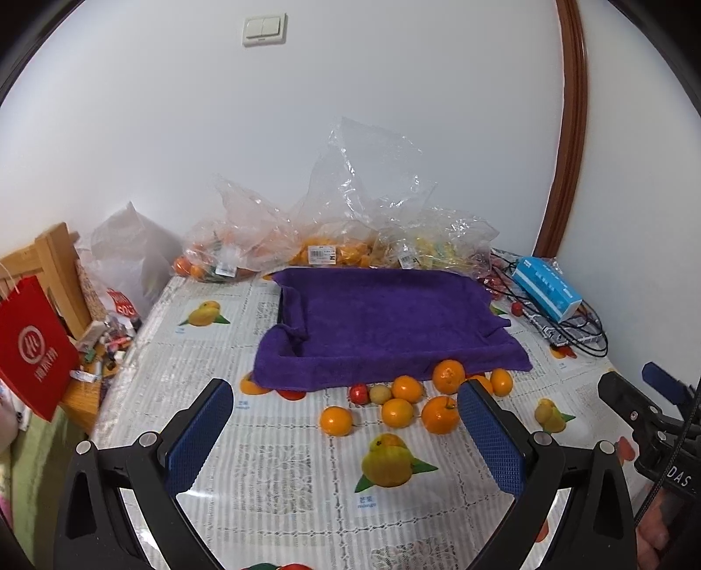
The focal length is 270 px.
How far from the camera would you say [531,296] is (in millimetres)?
476

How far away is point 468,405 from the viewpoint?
98 millimetres

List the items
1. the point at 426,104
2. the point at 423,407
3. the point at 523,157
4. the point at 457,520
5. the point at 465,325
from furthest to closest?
1. the point at 523,157
2. the point at 426,104
3. the point at 465,325
4. the point at 423,407
5. the point at 457,520

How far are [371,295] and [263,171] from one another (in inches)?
14.10

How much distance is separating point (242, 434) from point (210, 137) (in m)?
0.572

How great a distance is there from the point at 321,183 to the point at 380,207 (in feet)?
0.340

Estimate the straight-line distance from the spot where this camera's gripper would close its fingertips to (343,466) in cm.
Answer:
16.0

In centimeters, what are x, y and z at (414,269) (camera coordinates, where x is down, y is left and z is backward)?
(-6.5, -12.5, -48.1)

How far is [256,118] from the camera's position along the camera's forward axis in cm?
44.4

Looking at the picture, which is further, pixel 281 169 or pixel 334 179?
pixel 281 169

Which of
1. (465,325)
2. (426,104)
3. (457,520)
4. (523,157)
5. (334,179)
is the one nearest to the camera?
(457,520)

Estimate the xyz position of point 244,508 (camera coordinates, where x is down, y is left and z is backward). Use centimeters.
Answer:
(18.7, 9.3, -18.2)

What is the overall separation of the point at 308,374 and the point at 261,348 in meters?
0.064

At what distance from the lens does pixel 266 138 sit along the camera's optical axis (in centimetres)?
47.5

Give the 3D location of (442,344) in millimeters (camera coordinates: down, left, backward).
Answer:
(58, -142, -375)

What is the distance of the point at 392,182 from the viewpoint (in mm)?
432

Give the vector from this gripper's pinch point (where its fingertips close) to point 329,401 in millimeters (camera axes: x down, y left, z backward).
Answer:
(76, 18, -166)

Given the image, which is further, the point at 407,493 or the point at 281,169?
the point at 281,169

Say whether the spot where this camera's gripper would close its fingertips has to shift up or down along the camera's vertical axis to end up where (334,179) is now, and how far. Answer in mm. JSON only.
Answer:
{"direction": "up", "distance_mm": 218}

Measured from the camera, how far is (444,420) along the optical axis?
24.8 centimetres

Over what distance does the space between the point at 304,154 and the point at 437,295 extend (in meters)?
0.399

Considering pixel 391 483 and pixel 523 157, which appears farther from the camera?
pixel 523 157

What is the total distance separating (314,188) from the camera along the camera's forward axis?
0.402m

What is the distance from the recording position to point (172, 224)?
1.805 feet

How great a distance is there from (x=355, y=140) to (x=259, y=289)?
0.981 feet

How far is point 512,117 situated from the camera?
455 millimetres

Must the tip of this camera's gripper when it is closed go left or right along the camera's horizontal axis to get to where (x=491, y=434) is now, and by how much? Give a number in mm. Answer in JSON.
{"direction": "right", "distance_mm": 51}
